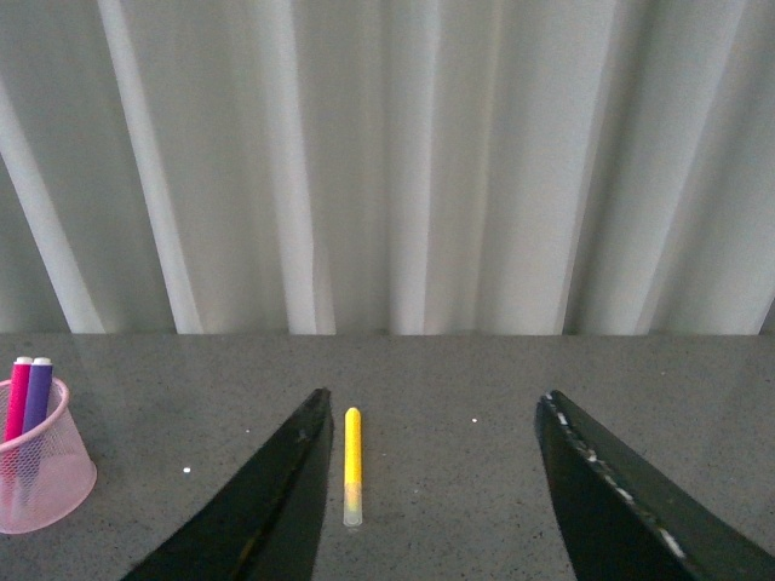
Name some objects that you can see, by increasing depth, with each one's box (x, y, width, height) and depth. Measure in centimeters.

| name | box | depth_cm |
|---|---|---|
| pink mesh pen holder | [0, 378, 97, 156] | 37.5 |
| purple marker | [23, 357, 30, 76] | 40.0 |
| pink marker | [5, 357, 28, 85] | 40.1 |
| yellow marker | [344, 408, 18, 119] | 43.0 |
| white curtain | [0, 0, 775, 334] | 54.4 |

